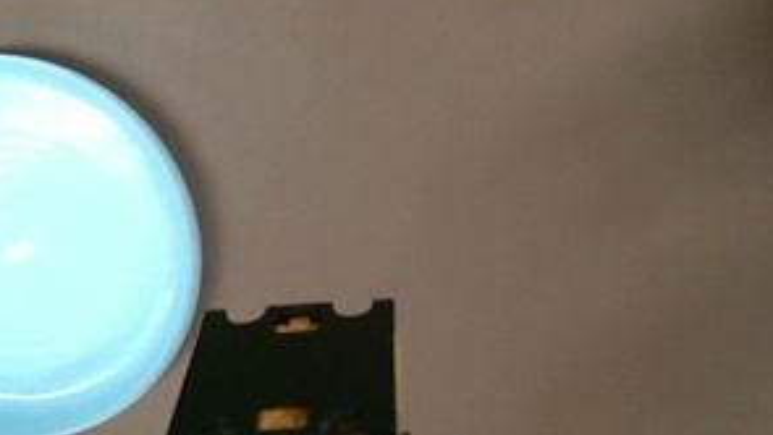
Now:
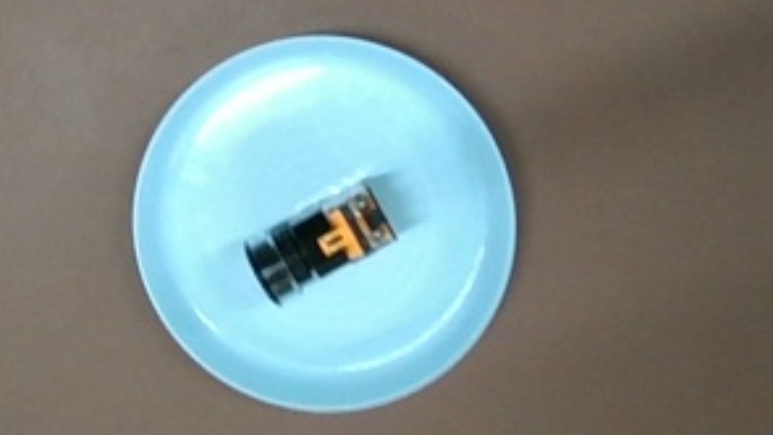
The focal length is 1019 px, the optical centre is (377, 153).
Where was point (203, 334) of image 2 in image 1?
out of view
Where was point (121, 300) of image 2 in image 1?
out of view
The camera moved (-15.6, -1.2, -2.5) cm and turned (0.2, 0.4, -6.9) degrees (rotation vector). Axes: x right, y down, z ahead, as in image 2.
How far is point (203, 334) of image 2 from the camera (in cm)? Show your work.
Match in image 1: out of view, so can't triangulate
Estimated depth ≈ 50.6 cm
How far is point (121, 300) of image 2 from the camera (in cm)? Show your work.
Match in image 1: out of view, so can't triangulate
Estimated depth ≈ 51.9 cm
